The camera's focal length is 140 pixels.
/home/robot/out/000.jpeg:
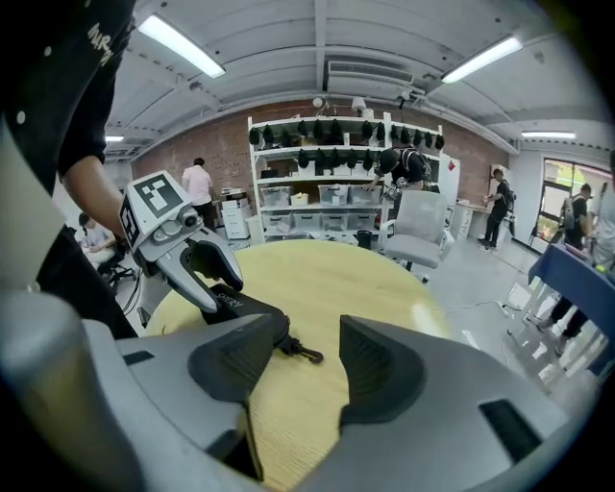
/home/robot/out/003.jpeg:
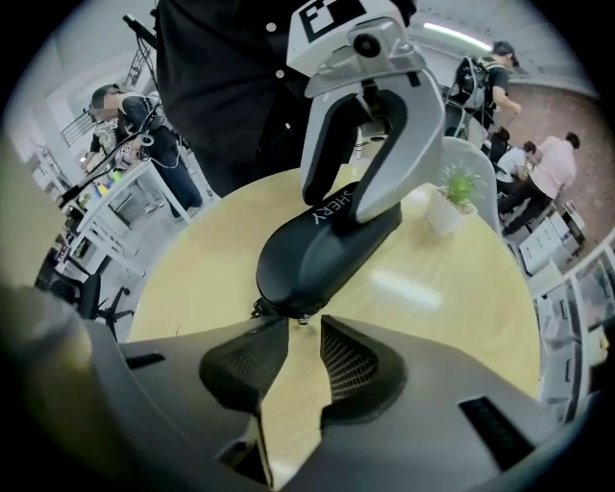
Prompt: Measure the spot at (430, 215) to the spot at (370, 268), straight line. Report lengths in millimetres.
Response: 133 millimetres

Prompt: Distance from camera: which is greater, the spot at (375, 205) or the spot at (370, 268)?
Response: the spot at (370, 268)

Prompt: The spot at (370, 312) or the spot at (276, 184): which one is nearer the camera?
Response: the spot at (370, 312)

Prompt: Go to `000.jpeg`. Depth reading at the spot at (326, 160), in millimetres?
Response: 1931 millimetres

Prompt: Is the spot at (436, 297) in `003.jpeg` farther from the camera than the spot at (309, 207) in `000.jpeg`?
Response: no

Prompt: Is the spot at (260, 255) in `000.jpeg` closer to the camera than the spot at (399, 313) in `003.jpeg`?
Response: no

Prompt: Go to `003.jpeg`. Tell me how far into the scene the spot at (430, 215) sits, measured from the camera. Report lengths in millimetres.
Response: 168 millimetres

